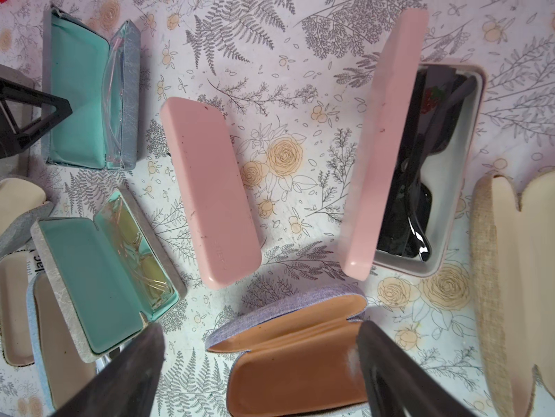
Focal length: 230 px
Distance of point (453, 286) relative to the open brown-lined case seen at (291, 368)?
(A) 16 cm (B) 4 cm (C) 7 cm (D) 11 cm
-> A
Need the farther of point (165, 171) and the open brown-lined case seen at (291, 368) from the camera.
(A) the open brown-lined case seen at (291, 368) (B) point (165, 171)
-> B
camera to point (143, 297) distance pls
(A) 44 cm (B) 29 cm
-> B
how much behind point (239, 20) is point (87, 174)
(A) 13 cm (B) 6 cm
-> B
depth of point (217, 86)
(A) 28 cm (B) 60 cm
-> A
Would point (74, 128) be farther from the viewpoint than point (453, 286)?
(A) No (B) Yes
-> B
